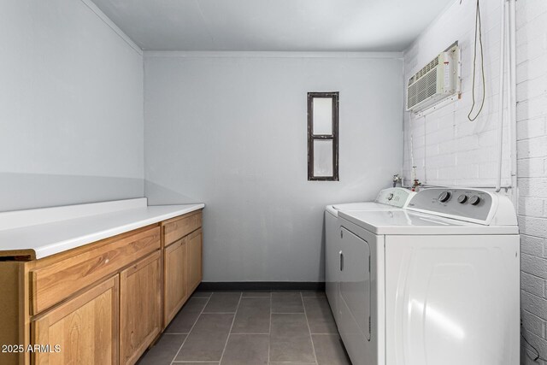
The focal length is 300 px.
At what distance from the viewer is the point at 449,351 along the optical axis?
1275mm

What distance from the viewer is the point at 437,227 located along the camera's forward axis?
1306 mm

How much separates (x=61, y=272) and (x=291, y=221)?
2.15 m

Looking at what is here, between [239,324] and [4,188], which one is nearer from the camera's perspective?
[4,188]

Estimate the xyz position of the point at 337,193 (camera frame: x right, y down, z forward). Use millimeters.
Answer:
(642, 112, 3002)

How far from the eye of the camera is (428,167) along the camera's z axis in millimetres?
2514

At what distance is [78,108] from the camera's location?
202 cm

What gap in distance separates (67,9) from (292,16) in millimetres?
1553

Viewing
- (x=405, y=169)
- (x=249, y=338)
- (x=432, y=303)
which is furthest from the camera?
(x=405, y=169)

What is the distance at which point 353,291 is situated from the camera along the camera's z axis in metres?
1.68

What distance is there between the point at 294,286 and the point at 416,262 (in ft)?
6.15

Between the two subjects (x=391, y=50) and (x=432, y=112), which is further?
(x=391, y=50)

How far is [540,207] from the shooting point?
144cm

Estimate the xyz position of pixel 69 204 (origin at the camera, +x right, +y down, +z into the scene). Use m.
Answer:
(-1.30, 0.14, 1.90)

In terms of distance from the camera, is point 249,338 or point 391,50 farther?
point 391,50

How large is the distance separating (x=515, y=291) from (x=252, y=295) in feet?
6.98

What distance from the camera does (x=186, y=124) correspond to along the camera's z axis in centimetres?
299

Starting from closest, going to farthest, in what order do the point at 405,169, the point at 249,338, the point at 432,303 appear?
the point at 432,303 → the point at 249,338 → the point at 405,169

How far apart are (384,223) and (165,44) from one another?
8.49 ft

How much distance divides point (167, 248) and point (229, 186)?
1020 millimetres

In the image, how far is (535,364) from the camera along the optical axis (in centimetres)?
145

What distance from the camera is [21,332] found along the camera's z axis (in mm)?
932

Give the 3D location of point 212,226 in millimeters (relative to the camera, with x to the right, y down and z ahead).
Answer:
(-613, 437, 2988)
